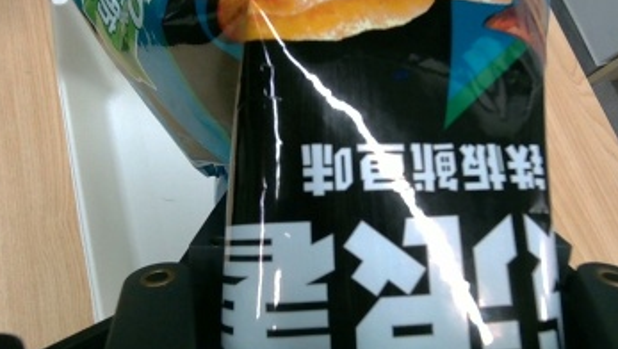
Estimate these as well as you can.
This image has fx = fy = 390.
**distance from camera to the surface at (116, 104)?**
26.3 centimeters

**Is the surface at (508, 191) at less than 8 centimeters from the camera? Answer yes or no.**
yes

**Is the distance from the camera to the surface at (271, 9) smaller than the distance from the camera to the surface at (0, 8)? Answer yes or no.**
yes

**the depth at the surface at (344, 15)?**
6.0 centimeters

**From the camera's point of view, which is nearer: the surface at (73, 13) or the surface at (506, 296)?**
the surface at (506, 296)

